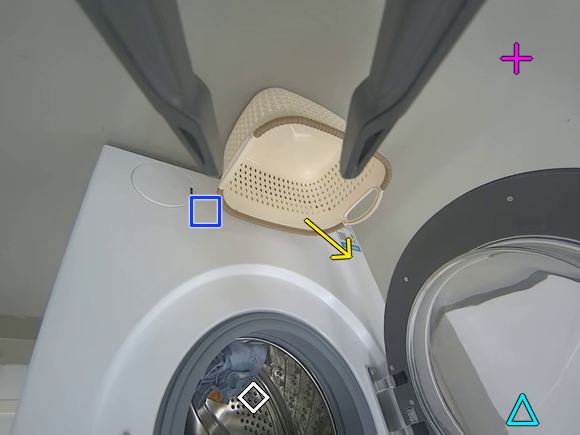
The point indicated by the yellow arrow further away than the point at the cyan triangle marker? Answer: Yes.
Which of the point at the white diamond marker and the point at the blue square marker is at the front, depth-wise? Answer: The point at the blue square marker.
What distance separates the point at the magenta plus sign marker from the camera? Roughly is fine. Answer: Approx. 55 cm.
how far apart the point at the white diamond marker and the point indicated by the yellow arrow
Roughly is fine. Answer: Approx. 37 cm.
